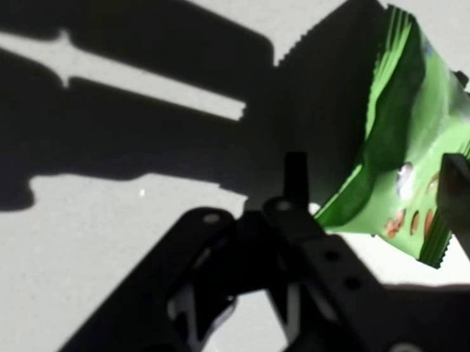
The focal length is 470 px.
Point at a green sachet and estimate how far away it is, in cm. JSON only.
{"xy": [430, 120], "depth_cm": 17.9}
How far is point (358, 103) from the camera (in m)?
0.19
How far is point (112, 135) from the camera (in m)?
0.13
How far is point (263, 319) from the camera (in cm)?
19.2
